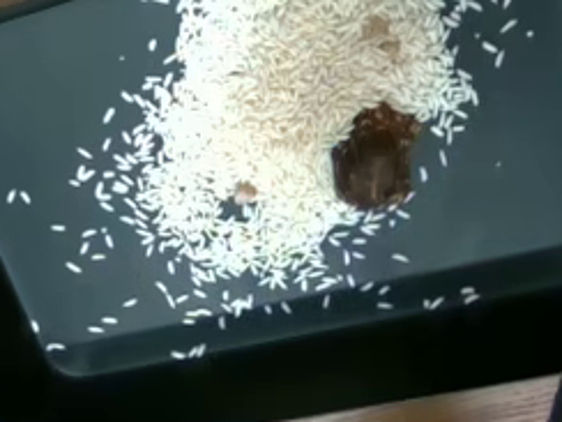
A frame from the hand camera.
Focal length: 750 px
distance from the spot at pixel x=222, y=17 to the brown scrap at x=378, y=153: 78 millimetres.
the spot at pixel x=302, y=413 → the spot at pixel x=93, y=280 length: 106 millimetres.
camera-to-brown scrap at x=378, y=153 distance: 285 millimetres.
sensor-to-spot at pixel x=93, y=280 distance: 331 millimetres.
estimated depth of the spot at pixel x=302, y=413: 327 millimetres.
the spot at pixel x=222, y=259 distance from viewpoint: 323 millimetres.
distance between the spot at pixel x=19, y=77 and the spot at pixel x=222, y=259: 114 millimetres.
